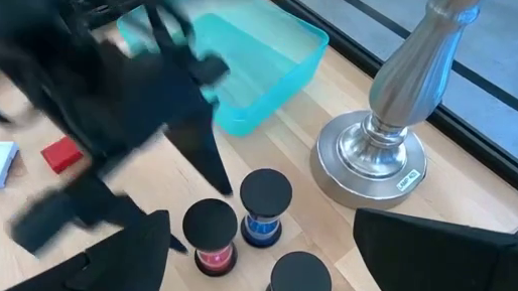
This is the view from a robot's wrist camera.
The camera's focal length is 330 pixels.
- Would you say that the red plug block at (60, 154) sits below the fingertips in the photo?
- No.
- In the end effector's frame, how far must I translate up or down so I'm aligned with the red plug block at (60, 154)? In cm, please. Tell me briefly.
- You'd move 7.3 cm down.
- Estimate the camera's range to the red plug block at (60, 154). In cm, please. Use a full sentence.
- In camera coordinates, the red plug block at (60, 154) has a depth of 41.5 cm.
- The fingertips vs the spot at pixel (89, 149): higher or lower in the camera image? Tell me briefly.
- The fingertips are lower in the camera image.
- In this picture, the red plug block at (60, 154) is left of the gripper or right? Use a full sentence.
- In the photo, the red plug block at (60, 154) is found to the left of the gripper.
